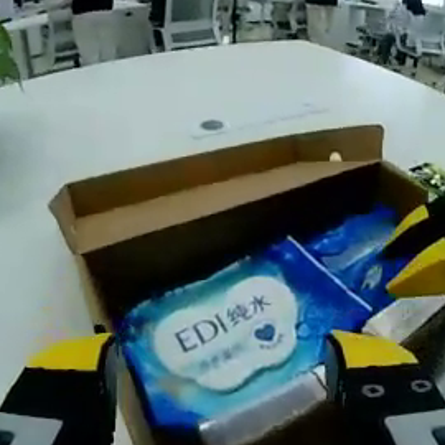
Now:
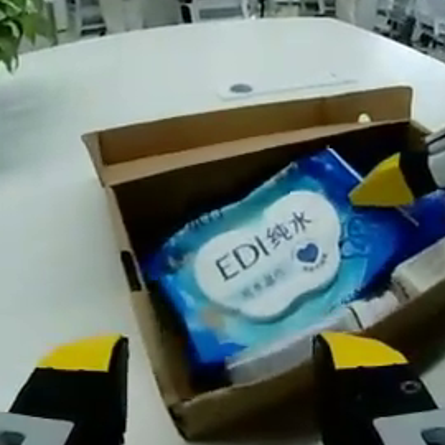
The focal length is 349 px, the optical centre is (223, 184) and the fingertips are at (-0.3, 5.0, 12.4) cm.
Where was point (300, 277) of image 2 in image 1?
[257, 354]
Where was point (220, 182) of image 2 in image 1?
[188, 245]
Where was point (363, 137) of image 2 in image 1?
[337, 184]
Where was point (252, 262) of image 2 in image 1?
[212, 338]
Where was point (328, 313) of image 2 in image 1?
[286, 383]
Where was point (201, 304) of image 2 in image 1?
[159, 372]
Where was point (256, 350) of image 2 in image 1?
[215, 416]
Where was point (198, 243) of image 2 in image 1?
[159, 315]
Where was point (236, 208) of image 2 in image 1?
[199, 285]
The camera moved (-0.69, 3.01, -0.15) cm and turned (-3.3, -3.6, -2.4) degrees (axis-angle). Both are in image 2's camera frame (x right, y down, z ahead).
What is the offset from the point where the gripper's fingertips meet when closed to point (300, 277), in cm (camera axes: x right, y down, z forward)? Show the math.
In image 1: (257, 354)
Lens distortion: too large to triangulate
Estimated depth ≈ 21.1 cm
Right of the camera ≈ 4.9 cm
Down from the camera ≈ 5.9 cm
From the fingertips = (right, down, depth) − fingertips = (4.9, 5.9, 21.1) − (-0.3, 5.0, 12.4) = (5.2, 0.9, 8.7) cm
Is that point where the fingertips would close? no
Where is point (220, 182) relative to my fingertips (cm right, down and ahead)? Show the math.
In image 1: (188, 245)
Lens distortion: small
With the camera's turn undone = (188, 245) rotated by (3.3, 3.6, 2.4) degrees = (208, 223)
Shift in y = 223 − 182 = 41 px
Pixels from centre = 223 − 184 = 39 px
Depth = (focal length × move down − pixels from centre × move ahead) / shift = (349 × 3.01 − 39 × (-0.15)) / 41 = (1050.49 − (-5.85)) / 41 = 1056.34 / 41 = 25.8 cm
Right of the camera = (x − centre x) × depth / focal length = (220 − 223) × 25.8 / 349 = -0.2 cm
Down from the camera = (y − centre y) × depth / focal length = (182 − 184) × 25.8 / 349 = -0.1 cm
From the fingertips = (right, down, depth) − fingertips = (-0.2, -0.1, 25.8) − (-0.3, 5.0, 12.4) = (0.1, -5.1, 13.4) cm
Is that point where the fingertips would close? no
